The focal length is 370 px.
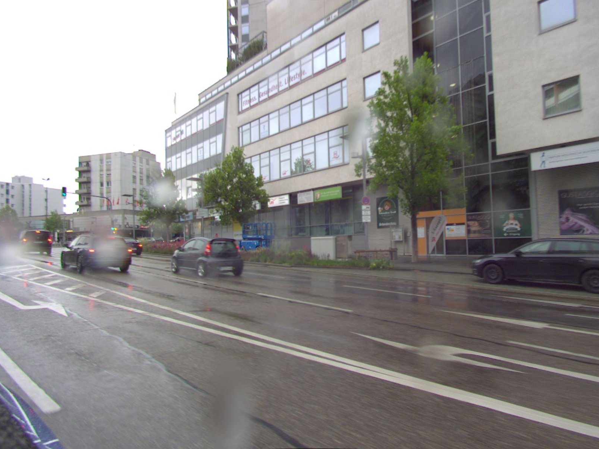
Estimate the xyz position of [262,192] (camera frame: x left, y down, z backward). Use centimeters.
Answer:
(321, -278, -3308)

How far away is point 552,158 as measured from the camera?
1801 centimetres

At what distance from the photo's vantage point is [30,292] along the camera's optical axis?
967cm

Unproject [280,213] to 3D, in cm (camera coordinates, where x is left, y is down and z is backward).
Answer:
(188, -102, -3733)

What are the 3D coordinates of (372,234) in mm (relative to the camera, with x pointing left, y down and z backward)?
(-5616, 778, -28410)

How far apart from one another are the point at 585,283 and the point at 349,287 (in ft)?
32.6

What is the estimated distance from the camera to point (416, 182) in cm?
2066

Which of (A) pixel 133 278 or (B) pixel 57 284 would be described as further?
(A) pixel 133 278

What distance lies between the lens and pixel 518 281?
1198cm

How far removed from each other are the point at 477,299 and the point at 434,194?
25.7ft

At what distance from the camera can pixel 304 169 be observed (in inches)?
1268

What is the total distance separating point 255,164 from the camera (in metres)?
38.2

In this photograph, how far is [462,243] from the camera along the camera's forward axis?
75.2 ft

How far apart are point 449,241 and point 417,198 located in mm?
5723

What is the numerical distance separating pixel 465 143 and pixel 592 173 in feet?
20.3

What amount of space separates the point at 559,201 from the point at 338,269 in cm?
1232

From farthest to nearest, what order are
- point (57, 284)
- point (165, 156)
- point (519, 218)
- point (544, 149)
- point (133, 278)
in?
point (165, 156) → point (519, 218) → point (544, 149) → point (133, 278) → point (57, 284)

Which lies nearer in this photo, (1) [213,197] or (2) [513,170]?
(2) [513,170]

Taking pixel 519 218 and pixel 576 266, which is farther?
pixel 519 218

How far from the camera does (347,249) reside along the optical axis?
18.3m

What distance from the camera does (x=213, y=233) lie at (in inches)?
1869

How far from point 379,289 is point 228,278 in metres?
7.53

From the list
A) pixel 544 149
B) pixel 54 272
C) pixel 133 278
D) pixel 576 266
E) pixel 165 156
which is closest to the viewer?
pixel 576 266
